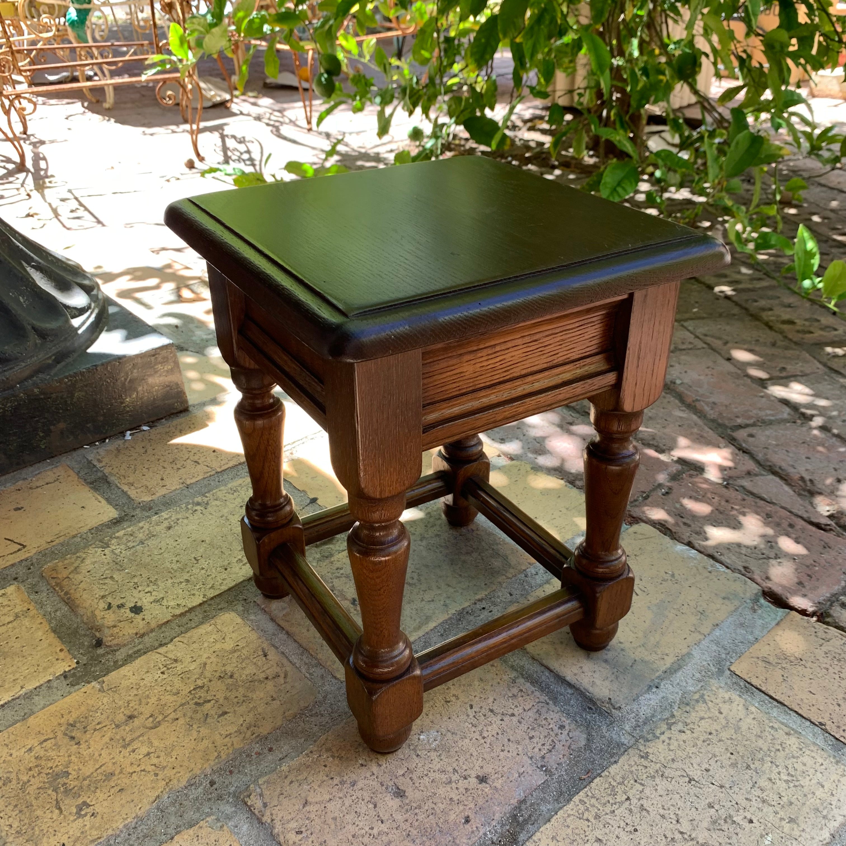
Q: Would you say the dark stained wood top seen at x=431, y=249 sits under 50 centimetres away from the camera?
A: no
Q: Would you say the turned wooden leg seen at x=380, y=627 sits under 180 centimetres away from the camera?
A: yes
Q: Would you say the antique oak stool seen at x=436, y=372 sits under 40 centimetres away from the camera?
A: no
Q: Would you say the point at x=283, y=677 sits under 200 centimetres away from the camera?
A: yes
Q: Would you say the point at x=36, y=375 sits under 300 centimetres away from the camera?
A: yes
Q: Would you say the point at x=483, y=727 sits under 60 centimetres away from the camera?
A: no
